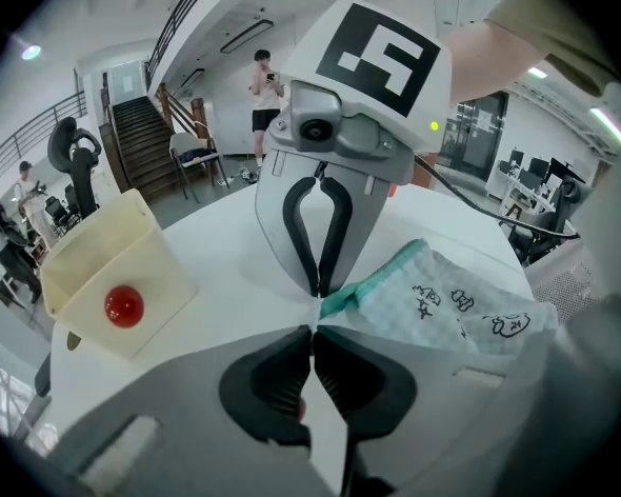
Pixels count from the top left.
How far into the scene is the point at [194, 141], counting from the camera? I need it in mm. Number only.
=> 1374
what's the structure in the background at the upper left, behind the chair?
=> a staircase
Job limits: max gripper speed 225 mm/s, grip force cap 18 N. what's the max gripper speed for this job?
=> The max gripper speed is 225 mm/s.
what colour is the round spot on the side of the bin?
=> The round spot on the bin is red.
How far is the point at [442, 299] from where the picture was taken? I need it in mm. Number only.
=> 121
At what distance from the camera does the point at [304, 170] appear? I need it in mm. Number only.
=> 111
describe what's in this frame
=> A wide-angle view of two gripper jaws meeting over a white table with a folded patterned cloth and a pale bin, in a large room with a person standing in the background.
